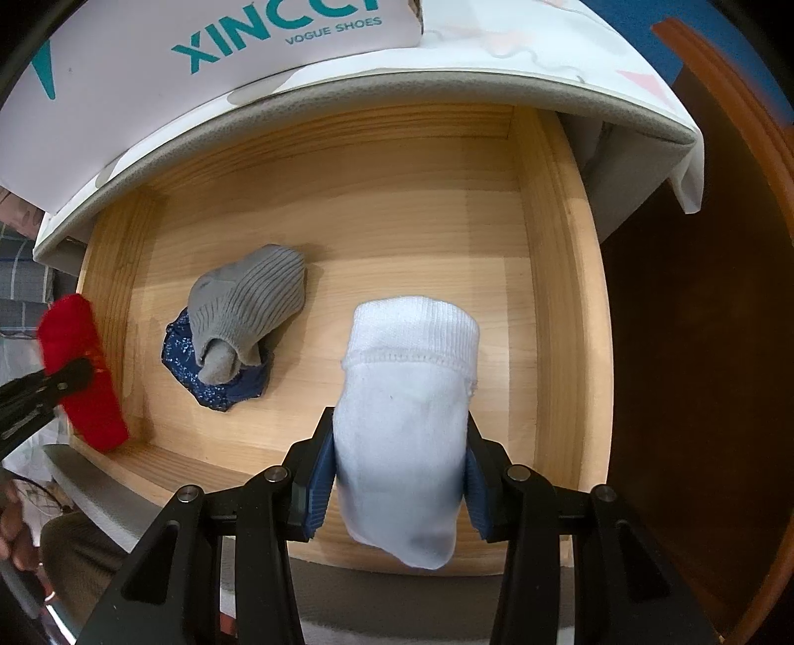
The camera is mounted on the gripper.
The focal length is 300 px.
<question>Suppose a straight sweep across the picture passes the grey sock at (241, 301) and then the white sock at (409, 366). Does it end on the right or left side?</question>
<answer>Right</answer>
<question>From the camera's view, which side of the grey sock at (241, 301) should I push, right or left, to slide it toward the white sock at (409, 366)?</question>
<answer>Left</answer>
